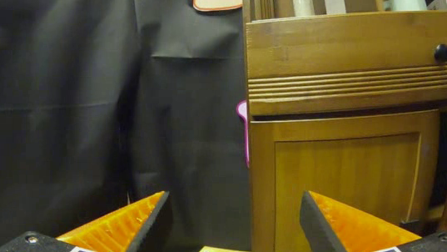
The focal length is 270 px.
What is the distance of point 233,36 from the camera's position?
70.2 centimetres

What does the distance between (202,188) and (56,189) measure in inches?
16.62

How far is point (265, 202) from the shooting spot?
1.229ft

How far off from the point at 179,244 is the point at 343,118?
28.25 inches

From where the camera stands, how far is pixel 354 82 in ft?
0.992

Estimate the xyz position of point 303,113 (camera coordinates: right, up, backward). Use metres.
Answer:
(0.102, 0.016, -0.330)

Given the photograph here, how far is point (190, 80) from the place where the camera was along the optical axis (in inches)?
28.49

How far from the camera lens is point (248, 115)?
36.3 cm

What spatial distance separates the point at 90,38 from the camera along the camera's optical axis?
557 millimetres

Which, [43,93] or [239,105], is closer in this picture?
[43,93]

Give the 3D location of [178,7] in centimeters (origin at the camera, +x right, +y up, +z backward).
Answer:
(-14.7, 41.3, -74.5)

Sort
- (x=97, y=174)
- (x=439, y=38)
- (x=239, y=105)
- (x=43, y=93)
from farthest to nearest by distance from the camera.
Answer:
1. (x=239, y=105)
2. (x=97, y=174)
3. (x=43, y=93)
4. (x=439, y=38)

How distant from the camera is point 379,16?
10.87 inches

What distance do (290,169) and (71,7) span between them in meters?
0.600

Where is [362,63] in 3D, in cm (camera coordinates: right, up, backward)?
(17.6, 8.3, -29.5)

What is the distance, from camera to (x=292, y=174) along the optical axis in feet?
1.159

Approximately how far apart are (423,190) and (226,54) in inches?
23.79

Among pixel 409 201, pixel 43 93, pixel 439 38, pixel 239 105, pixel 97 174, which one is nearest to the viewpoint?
pixel 439 38

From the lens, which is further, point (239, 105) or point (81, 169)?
point (239, 105)

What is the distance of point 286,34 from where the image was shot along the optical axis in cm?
32.2

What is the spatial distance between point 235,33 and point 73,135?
1.704ft

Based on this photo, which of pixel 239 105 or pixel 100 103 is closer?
pixel 100 103

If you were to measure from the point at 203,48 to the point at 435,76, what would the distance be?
60.0 cm
